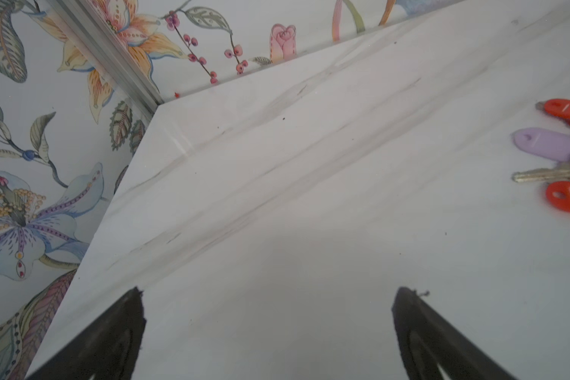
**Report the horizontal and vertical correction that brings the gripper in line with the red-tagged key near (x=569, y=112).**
Right by 226 millimeters; up by 32 millimeters.

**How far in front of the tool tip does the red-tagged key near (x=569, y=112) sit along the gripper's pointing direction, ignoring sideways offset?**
About 119 millimeters.

